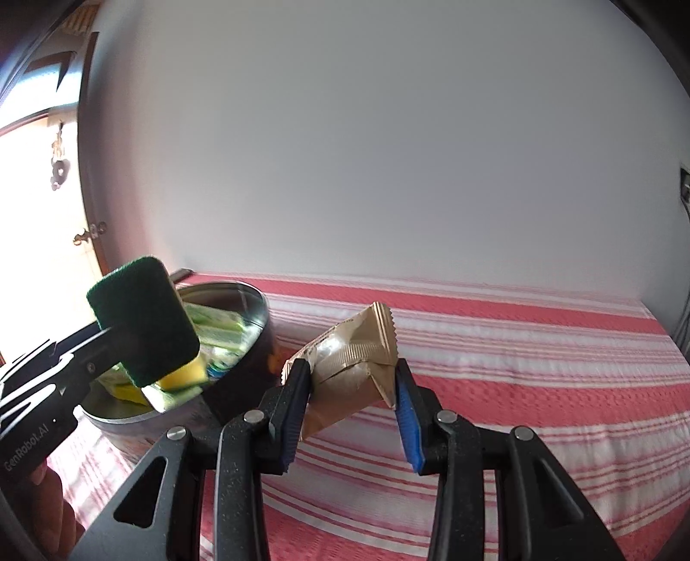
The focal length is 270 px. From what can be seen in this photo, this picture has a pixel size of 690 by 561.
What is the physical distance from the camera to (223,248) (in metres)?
0.537

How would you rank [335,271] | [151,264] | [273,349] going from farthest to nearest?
1. [335,271]
2. [273,349]
3. [151,264]

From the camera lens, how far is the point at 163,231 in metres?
0.590

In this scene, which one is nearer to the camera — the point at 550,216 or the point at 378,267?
the point at 550,216

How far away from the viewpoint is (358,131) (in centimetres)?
33.8

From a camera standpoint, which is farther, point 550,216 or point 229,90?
point 229,90

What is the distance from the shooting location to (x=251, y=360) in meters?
0.199

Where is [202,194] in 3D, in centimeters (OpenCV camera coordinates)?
(-31.9, -22.2, 48.9)

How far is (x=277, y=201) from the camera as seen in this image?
0.440 metres

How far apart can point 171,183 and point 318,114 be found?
1.380 ft

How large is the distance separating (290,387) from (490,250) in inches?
14.48

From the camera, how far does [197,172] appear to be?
0.466 m

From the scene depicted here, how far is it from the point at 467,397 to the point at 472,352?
0.064 meters

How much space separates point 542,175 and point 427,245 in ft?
0.706

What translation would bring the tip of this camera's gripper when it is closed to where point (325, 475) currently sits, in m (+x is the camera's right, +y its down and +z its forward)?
(-0.017, 0.093, 0.031)

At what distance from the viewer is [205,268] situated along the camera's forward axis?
58.7cm

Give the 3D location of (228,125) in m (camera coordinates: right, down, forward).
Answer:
(-0.227, -0.325, 0.392)

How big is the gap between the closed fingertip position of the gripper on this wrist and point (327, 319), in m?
0.220

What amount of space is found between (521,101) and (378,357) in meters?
0.391

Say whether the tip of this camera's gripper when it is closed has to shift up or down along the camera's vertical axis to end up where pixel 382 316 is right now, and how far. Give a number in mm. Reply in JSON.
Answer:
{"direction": "up", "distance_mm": 27}

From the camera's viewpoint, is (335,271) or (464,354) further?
(335,271)

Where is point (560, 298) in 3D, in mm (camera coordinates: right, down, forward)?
(335, 4, 319)

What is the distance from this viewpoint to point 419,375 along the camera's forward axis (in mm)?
241

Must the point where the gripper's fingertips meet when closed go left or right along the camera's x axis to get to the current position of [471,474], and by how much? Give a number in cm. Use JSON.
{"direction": "right", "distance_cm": 3.0}

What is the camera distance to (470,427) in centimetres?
7.0

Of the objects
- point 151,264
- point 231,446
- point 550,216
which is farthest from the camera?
point 550,216

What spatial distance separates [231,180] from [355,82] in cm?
29.7
